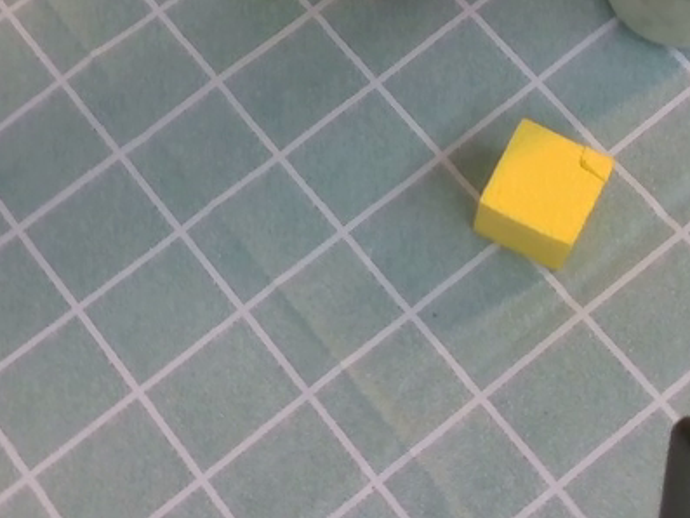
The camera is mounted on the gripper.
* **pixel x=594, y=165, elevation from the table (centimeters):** 3.4
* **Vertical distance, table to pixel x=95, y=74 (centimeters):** 0.0
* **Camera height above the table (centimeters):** 37.7
